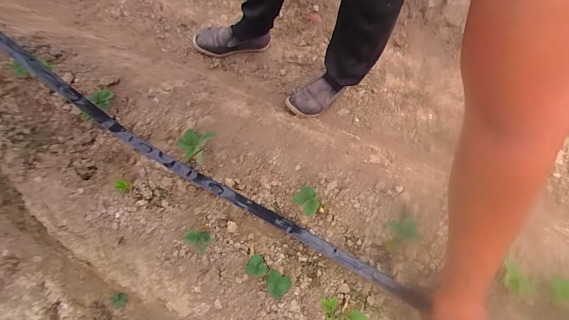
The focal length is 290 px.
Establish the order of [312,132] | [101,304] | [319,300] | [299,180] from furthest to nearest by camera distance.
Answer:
[101,304], [312,132], [299,180], [319,300]

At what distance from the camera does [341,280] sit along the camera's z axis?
55.8 cm

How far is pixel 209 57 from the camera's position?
3.523ft

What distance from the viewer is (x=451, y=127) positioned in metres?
1.057

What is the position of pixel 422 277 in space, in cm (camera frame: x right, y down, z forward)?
(25.9, 22.0, 55.1)

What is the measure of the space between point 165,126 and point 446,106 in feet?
3.222

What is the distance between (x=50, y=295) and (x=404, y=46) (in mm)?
1473

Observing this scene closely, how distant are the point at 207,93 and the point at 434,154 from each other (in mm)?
748

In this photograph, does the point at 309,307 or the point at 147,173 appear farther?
the point at 147,173

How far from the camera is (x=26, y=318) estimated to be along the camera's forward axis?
87.8 cm

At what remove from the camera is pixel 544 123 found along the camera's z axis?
24.0cm

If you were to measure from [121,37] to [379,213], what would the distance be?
1.074 m

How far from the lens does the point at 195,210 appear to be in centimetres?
59.9

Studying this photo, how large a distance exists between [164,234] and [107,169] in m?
0.193

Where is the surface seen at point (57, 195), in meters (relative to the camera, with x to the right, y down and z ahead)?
(-0.492, 0.078, 0.635)

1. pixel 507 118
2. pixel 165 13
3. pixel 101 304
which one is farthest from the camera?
pixel 165 13

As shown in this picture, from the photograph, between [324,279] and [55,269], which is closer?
[324,279]

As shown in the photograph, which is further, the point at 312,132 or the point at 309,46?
the point at 309,46

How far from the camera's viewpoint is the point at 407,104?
1.085 m

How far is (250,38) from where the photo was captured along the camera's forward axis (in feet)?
3.366

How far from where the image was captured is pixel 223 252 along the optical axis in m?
0.580

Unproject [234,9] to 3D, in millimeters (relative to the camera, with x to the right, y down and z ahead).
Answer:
(-203, -608, 1183)

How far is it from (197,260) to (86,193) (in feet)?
0.930
